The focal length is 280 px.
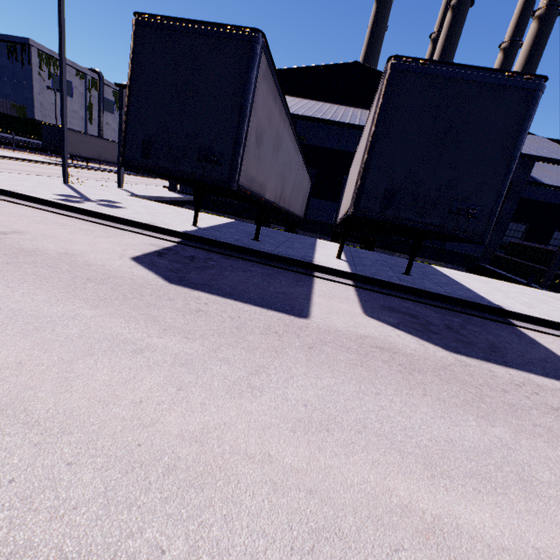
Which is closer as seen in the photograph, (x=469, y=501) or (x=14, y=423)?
(x=14, y=423)

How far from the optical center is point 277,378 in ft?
10.2

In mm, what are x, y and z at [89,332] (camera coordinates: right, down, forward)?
(-2182, 607, 3211)

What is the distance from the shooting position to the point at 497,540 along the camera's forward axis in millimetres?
1920

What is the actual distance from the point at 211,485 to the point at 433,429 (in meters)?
2.23

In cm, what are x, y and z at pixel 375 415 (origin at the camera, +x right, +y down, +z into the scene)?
(98, 138, 286)

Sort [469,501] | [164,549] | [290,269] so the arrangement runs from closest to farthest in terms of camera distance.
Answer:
1. [164,549]
2. [469,501]
3. [290,269]

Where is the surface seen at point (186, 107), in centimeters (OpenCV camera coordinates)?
(-184, -342, 554)

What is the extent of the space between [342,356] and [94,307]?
11.2ft

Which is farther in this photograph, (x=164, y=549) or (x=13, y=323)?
(x=13, y=323)

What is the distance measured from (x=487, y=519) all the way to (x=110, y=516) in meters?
2.56

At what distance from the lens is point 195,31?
5.27 m

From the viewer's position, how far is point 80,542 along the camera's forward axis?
1479 millimetres

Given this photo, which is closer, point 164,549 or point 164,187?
point 164,549

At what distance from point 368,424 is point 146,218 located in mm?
9057

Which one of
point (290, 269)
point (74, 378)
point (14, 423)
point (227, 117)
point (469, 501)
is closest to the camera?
point (14, 423)

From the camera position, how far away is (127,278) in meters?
4.89

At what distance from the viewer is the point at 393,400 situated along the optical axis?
3150mm

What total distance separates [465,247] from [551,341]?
50.3 feet

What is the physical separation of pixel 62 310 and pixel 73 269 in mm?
1570

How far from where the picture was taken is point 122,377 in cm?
266

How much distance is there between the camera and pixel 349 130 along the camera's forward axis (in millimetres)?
19000

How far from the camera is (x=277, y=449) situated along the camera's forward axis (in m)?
2.25
